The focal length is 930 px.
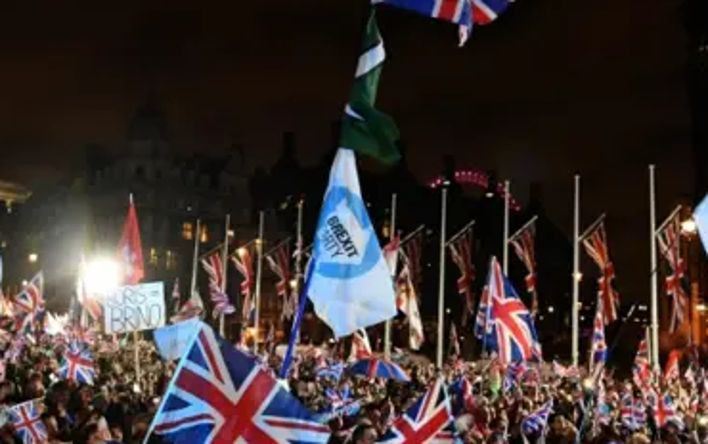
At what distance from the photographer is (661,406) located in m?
18.5

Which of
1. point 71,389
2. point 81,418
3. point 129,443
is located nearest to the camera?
point 129,443

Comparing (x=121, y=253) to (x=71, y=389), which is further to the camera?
(x=121, y=253)

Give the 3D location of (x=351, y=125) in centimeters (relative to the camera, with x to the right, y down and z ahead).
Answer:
(-3, -88, 847)

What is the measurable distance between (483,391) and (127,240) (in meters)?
10.5

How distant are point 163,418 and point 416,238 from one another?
27786 millimetres

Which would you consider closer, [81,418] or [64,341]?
[81,418]

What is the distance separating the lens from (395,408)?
17.6m

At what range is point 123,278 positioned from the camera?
25.3 meters

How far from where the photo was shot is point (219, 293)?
29.3 meters

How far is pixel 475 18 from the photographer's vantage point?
32.0ft

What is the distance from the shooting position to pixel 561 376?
28.7m

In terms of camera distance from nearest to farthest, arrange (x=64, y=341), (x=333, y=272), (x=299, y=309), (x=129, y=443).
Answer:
1. (x=299, y=309)
2. (x=333, y=272)
3. (x=129, y=443)
4. (x=64, y=341)

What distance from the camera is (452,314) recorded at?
69408 millimetres

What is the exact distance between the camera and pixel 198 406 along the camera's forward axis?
6.34 meters

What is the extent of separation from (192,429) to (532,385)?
21070 mm

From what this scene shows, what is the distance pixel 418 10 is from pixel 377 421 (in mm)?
7038

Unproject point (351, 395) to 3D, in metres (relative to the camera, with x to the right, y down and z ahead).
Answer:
(-0.07, 3.87, 20.69)

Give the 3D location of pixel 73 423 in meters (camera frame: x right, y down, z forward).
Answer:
(-4.03, 2.91, 13.19)

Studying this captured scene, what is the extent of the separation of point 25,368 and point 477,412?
12696 mm

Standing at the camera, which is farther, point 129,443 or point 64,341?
point 64,341

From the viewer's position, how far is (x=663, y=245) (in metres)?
27.7

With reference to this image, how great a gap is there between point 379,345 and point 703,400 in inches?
1529
